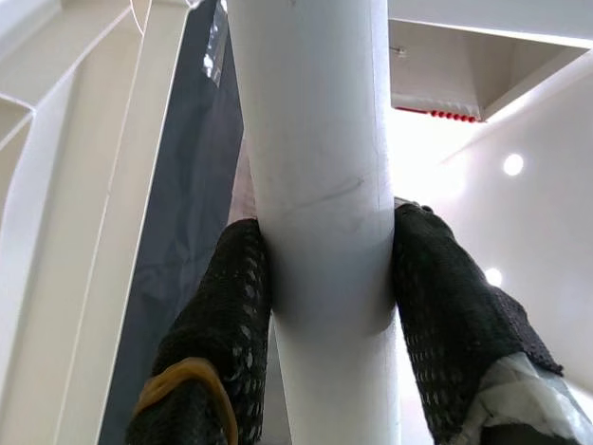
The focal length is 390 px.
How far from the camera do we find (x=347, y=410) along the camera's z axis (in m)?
0.097

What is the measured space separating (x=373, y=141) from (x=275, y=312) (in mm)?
45

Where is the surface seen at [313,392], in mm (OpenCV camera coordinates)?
(4, 42, 95)

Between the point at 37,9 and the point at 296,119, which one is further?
the point at 37,9

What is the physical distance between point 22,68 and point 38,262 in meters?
0.111

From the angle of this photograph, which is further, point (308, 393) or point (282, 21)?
point (308, 393)

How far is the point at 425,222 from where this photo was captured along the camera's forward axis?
0.270 ft

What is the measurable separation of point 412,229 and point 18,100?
0.179 meters

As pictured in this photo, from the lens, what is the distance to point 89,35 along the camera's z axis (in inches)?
7.87

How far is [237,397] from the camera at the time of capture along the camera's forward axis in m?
0.061

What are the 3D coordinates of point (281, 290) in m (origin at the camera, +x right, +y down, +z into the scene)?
(-0.003, 0.015, 0.086)

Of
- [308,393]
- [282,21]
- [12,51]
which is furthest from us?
[12,51]

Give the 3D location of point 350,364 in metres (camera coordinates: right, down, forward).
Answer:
(0.012, 0.033, 0.089)

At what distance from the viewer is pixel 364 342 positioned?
0.087 meters

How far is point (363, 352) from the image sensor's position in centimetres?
8.8

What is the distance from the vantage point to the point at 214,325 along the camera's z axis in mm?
61

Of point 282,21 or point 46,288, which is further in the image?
point 46,288

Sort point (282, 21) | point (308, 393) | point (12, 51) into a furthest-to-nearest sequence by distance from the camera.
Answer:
point (12, 51) > point (308, 393) > point (282, 21)

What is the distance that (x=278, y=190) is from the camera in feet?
0.250

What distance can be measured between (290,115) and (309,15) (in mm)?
17

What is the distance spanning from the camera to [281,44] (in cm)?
6.7

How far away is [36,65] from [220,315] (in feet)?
0.594

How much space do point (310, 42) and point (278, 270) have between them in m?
0.046
